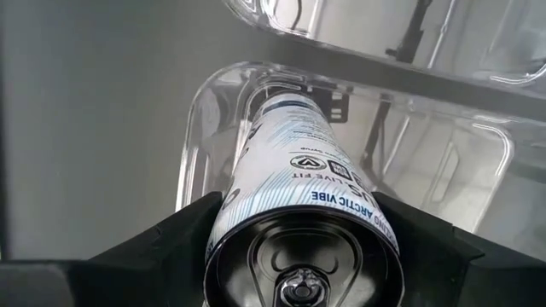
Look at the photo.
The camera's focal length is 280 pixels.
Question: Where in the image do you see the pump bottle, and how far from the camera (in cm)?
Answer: I don't see the pump bottle anywhere in the frame.

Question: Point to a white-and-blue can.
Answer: x=298, y=162

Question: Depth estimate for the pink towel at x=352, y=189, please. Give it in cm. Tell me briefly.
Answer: I can't see the pink towel here.

